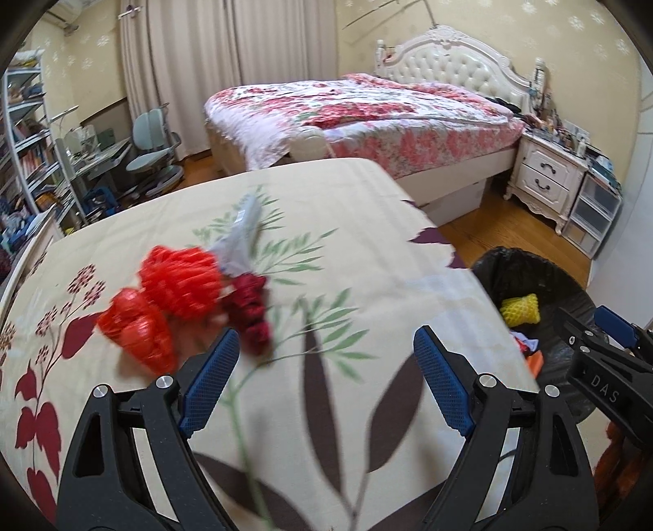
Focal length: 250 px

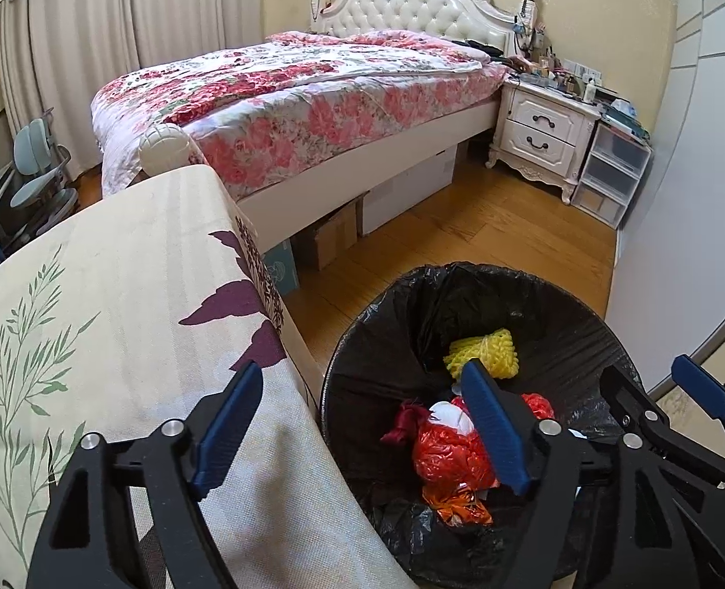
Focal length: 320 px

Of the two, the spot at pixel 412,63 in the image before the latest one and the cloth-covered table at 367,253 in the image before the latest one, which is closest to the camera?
The cloth-covered table at 367,253 in the image before the latest one.

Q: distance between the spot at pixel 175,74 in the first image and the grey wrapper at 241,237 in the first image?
Approximately 278.1 centimetres.

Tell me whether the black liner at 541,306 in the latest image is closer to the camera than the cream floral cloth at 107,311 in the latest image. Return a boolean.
False

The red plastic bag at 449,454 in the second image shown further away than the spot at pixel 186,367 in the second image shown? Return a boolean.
True

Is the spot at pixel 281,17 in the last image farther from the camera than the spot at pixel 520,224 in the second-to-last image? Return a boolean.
True

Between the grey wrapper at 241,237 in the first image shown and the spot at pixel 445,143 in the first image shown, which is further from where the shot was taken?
The spot at pixel 445,143 in the first image shown.

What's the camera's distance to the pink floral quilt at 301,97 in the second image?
Approximately 58.2 centimetres.

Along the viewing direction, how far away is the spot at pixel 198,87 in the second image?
Approximately 55.4 centimetres.

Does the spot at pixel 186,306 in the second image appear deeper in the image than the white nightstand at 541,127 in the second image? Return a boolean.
False

